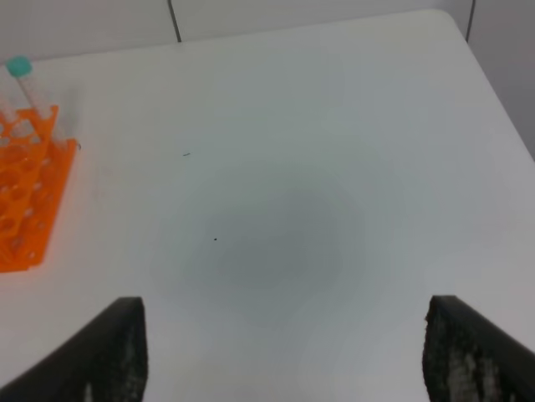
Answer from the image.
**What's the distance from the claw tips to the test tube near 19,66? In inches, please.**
17.5

